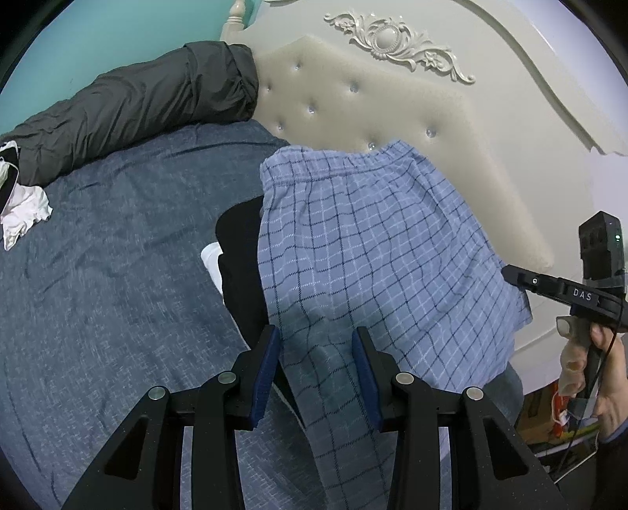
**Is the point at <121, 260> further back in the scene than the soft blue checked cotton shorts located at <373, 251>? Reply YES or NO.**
YES.

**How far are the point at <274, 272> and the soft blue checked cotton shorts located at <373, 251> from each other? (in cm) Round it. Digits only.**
6

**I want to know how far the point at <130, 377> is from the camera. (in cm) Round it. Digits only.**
23

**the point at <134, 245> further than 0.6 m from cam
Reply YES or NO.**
NO.

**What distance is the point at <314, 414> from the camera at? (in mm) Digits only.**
98

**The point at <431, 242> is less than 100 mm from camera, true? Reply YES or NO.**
NO.

